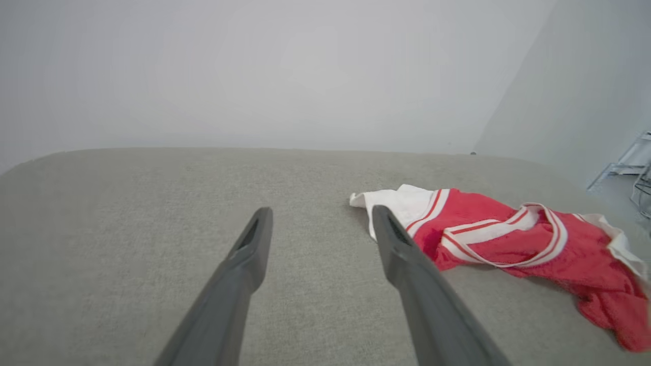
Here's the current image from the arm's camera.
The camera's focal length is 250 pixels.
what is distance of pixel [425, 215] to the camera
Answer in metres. roughly 0.305 meters
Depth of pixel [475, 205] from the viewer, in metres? roughly 0.315 meters
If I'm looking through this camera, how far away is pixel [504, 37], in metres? roughly 0.582 meters
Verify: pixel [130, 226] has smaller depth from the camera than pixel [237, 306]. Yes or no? no
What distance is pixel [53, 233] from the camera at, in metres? roughly 0.238 meters
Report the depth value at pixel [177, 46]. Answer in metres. roughly 0.439 meters
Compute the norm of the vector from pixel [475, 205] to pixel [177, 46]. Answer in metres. roughly 0.542 meters
